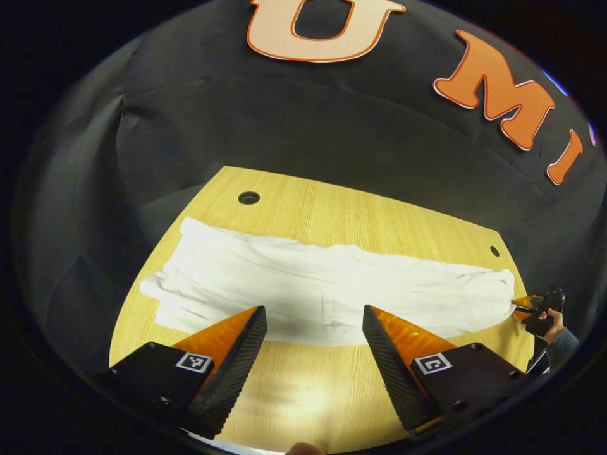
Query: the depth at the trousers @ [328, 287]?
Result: 0.331 m
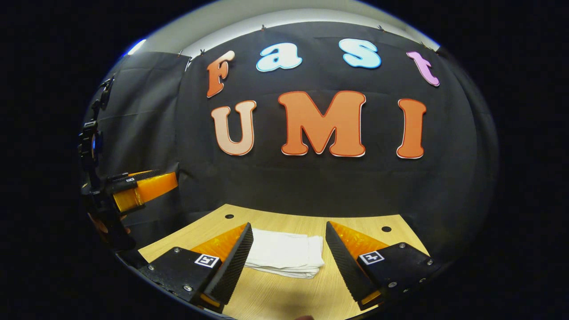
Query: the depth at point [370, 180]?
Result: 0.562 m
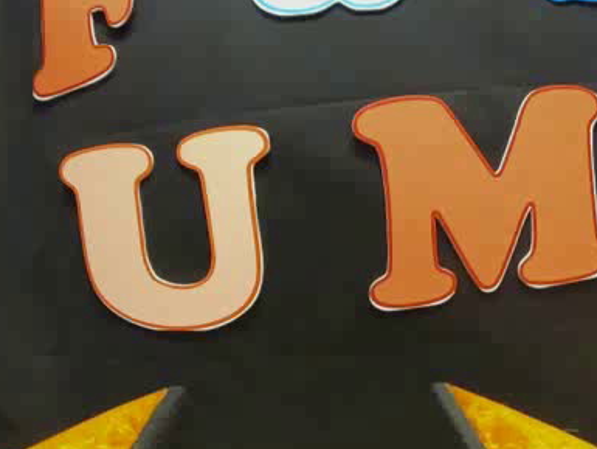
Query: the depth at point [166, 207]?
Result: 0.676 m
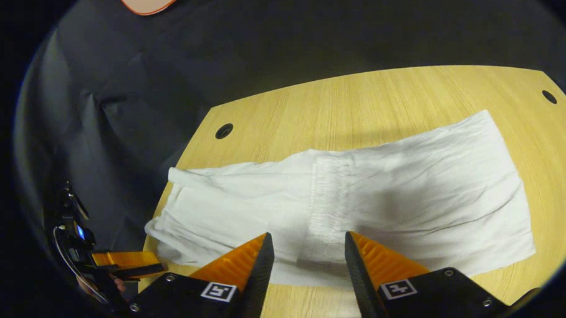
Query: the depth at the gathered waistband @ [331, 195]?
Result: 0.243 m
